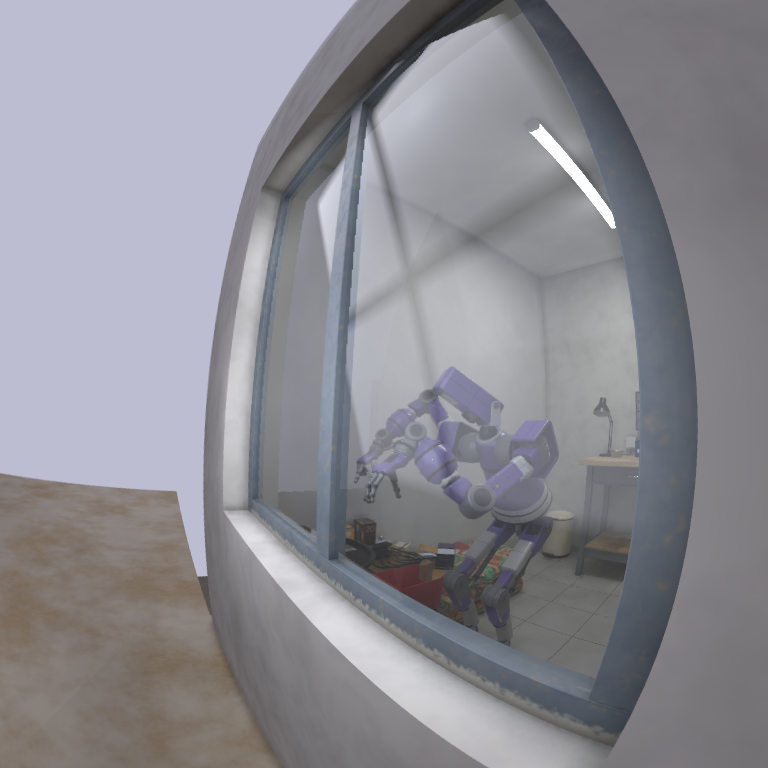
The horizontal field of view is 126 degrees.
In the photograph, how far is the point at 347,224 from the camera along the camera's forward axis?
650 mm

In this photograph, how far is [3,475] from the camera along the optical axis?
242.8cm

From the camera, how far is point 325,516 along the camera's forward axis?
0.590 m

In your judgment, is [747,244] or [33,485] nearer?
[747,244]

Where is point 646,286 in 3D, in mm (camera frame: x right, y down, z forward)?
(207, -77, 212)

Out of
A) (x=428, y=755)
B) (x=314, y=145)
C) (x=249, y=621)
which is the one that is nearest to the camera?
(x=428, y=755)

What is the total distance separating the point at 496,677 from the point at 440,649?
87 mm

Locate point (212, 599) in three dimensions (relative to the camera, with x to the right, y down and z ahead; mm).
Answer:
(-804, 1011, 1275)

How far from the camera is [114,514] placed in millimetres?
2562

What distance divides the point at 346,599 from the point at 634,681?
460 millimetres

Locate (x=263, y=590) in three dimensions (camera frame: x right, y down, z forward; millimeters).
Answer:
(-254, 436, 614)

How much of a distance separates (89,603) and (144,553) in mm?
871

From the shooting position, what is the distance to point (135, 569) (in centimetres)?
166.1

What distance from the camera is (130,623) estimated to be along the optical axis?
109.4cm

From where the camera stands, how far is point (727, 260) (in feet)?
0.352

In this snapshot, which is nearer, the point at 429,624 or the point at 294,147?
the point at 429,624

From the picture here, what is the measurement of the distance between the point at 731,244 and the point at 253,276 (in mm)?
1219

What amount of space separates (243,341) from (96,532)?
256.7cm

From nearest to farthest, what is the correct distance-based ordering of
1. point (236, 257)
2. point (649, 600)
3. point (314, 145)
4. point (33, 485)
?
point (649, 600) < point (314, 145) < point (236, 257) < point (33, 485)

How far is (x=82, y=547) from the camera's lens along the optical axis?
1678mm

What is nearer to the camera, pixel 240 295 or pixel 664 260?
pixel 664 260

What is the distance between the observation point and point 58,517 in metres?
2.011

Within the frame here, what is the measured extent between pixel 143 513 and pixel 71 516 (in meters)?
0.813
